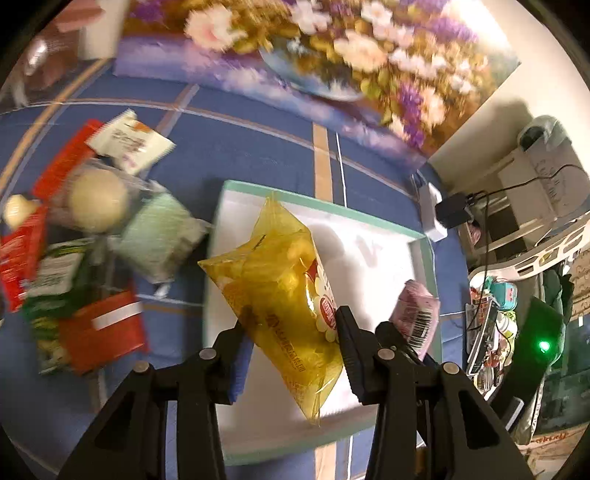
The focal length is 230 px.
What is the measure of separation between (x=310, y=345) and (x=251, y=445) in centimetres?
13.0

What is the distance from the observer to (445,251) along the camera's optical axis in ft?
1.274

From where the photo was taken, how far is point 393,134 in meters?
0.330

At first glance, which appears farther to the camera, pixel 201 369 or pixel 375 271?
pixel 375 271

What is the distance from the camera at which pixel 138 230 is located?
0.441 ft

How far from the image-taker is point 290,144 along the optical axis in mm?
276

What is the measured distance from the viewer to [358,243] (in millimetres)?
268

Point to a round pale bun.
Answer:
(97,199)

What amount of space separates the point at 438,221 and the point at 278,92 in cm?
34.5

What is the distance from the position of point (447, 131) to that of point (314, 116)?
0.258 metres

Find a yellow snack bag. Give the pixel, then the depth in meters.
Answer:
[274,292], 0.096 meters

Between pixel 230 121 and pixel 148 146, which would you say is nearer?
pixel 148 146

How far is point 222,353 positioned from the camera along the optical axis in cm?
7.8

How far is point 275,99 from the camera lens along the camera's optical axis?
280mm

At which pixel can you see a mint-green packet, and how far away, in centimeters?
(158,236), 14.3 centimeters

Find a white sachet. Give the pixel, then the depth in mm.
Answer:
(131, 142), 160 mm

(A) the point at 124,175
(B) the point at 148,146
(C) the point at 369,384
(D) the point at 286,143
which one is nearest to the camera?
(C) the point at 369,384

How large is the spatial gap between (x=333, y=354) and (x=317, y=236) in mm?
151

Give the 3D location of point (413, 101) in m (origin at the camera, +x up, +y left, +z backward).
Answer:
(0.247, -0.195, -0.269)

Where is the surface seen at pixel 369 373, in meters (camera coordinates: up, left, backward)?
(-0.043, -0.027, -0.070)

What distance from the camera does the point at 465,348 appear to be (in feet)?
1.104
